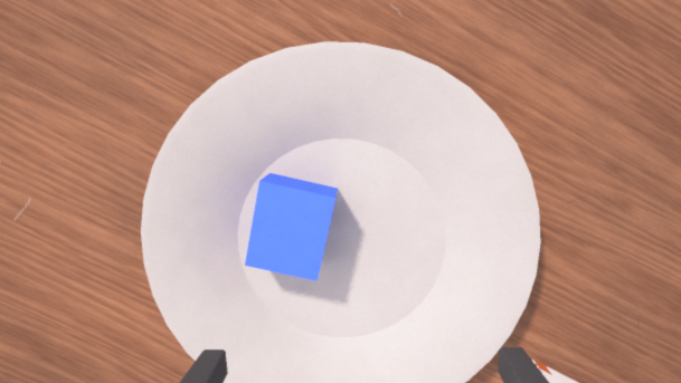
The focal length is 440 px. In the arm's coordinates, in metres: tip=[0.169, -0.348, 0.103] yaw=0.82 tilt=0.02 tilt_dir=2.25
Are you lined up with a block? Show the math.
Block: at (290, 226)
Spot straight below the gripper: (360, 286)
Error right in the picture: about -0.027 m
Error up in the picture: about 0.033 m
Picture right, in the arm's axes = (cos(yaw), sin(yaw)) = (cos(0.82), sin(0.82)) = (0.682, 0.731)
Picture up, in the arm's axes = (-sin(yaw), cos(yaw)) = (-0.731, 0.682)
Move = error right * picture right + error up * picture up = -0.027 * (0.682, 0.731) + 0.033 * (-0.731, 0.682) = (-0.043, 0.003) m
New position = tip + move = (0.169, -0.348) + (-0.043, 0.003) = (0.126, -0.345) m
Length of the move = sqrt((-0.043)^2 + 0.003^2) = 0.043 m
Lined up (within 0.02 m)? 0.043 >= 0.02, so no
